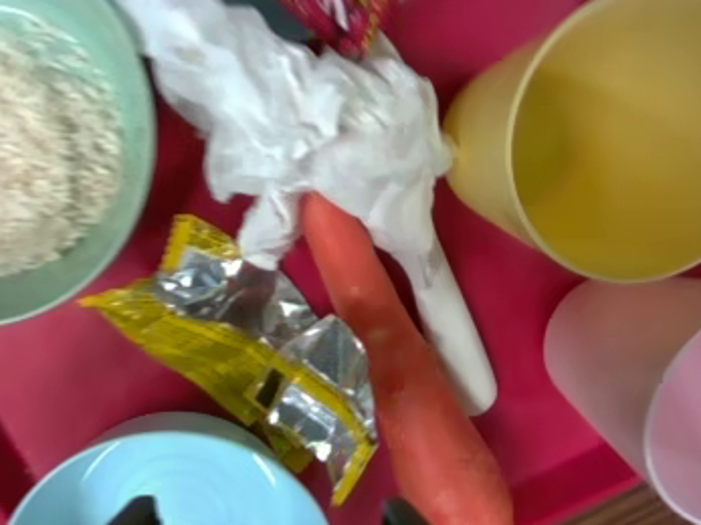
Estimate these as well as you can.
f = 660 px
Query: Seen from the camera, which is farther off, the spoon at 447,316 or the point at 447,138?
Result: spoon at 447,316
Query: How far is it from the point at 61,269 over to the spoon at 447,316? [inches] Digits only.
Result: 5.6
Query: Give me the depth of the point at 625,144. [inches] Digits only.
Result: 9.2
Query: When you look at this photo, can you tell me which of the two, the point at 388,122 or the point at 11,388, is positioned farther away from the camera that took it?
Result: point at 11,388
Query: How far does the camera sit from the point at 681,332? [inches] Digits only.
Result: 7.8
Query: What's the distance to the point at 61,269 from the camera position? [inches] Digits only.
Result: 8.3
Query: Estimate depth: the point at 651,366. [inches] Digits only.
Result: 7.9
